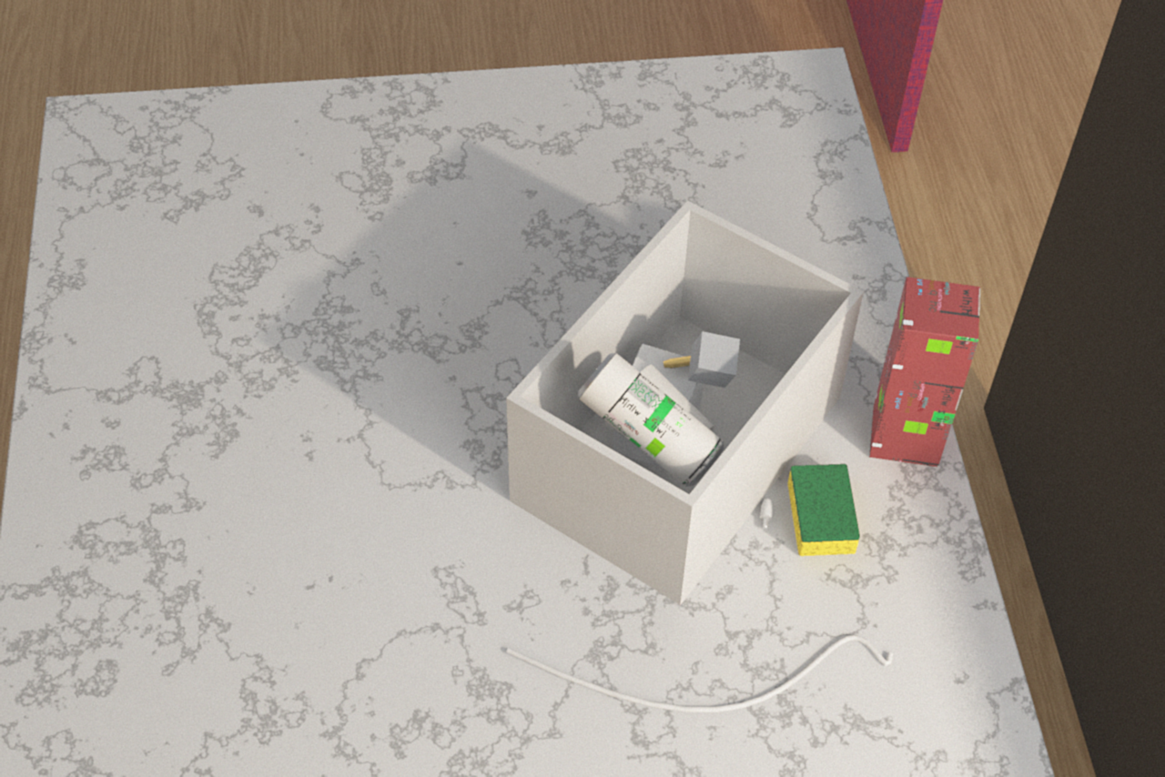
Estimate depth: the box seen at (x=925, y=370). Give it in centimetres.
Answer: The depth is 163 cm.
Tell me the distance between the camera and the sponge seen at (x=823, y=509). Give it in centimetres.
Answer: About 168 cm from the camera.
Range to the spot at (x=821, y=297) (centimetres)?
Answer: Maybe 169 cm.
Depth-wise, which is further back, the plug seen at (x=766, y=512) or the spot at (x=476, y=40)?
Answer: the spot at (x=476, y=40)
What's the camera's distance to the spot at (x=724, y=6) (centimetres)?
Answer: 335 cm from the camera.
